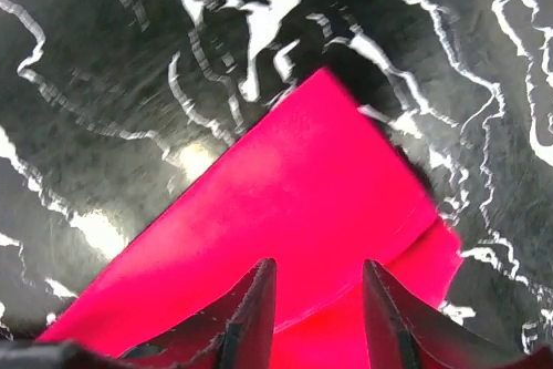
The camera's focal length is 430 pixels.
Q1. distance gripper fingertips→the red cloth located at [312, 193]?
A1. 41 mm

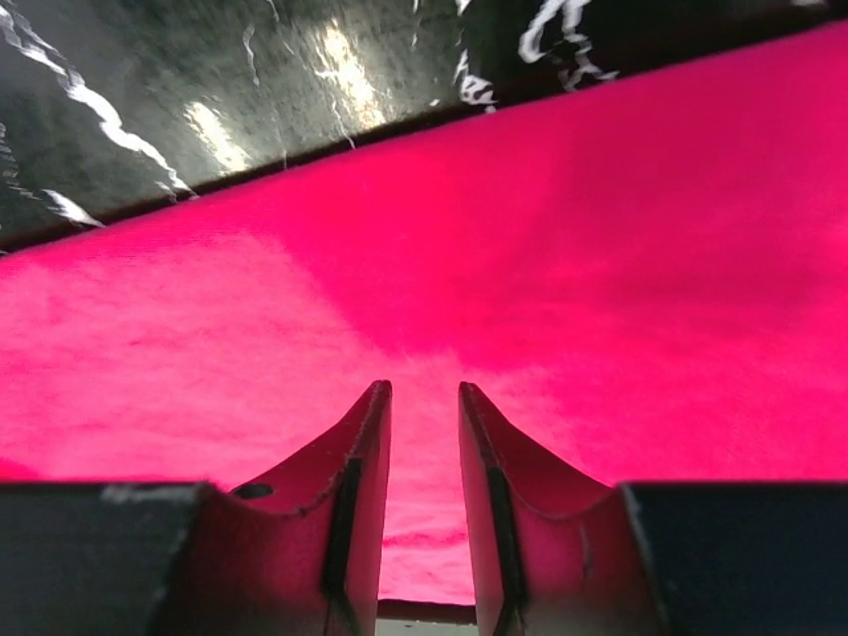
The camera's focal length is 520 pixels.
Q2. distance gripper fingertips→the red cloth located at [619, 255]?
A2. 65 mm

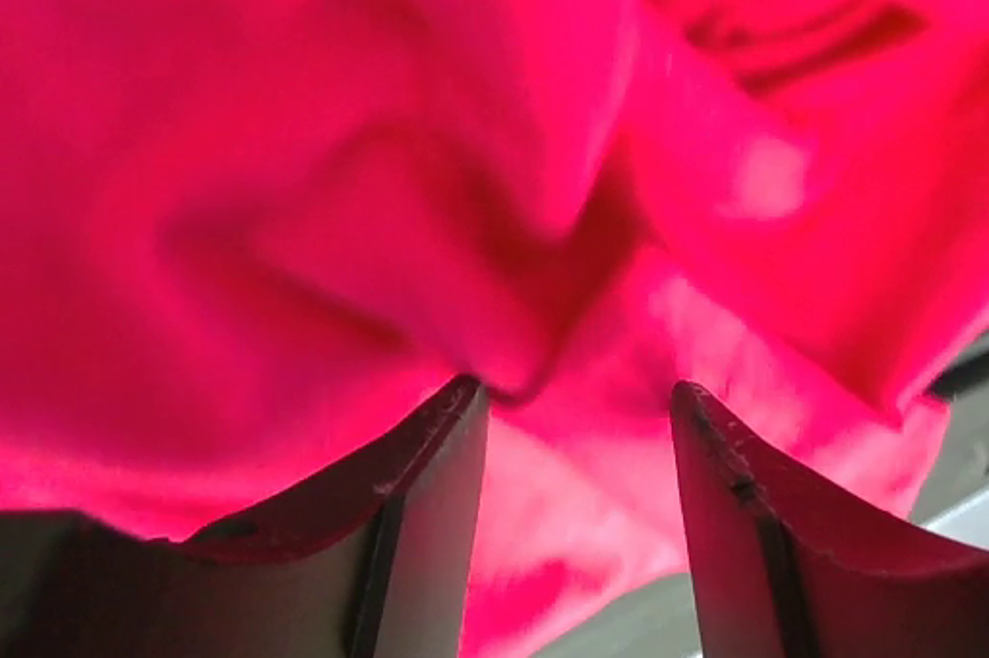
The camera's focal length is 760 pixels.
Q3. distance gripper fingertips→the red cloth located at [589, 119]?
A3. 58 mm

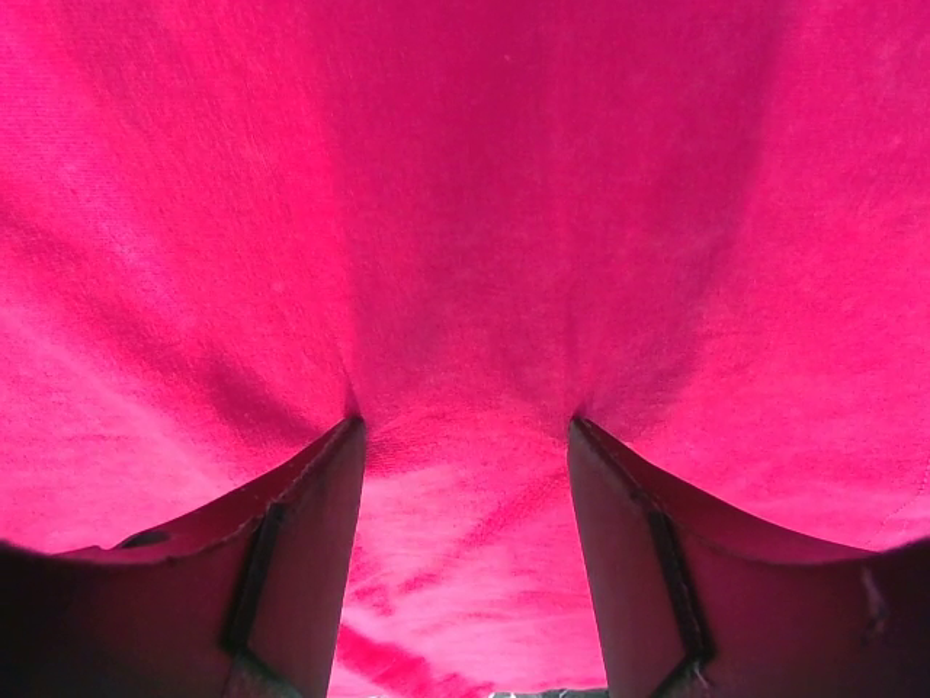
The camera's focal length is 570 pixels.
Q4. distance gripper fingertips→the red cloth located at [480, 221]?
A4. 62 mm

